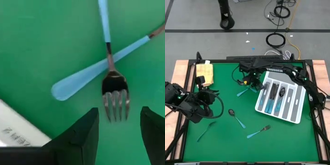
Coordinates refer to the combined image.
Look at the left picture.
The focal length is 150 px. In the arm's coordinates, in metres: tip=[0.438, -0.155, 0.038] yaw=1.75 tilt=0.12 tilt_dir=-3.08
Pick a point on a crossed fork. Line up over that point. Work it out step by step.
Crossed fork: at (114, 93)
Where the gripper would land: (114, 100)
Offset right in the picture ~ -0.001 m
Offset up in the picture ~ 0.006 m
Picture right, in the arm's axes = (cos(yaw), sin(yaw)) = (cos(1.75), sin(1.75)) = (-0.178, 0.984)
Picture up, in the arm's axes = (-sin(yaw), cos(yaw)) = (-0.984, -0.178)
Move = offset right * picture right + offset up * picture up = -0.001 * (-0.178, 0.984) + 0.006 * (-0.984, -0.178) = (-0.006, -0.002) m
New position = tip + move = (0.438, -0.155) + (-0.006, -0.002) = (0.432, -0.157) m
Length of the move = sqrt((-0.006)**2 + (-0.002)**2) = 0.006 m
Lined up before the move (within 0.02 m)? 0.006 < 0.02, so yes
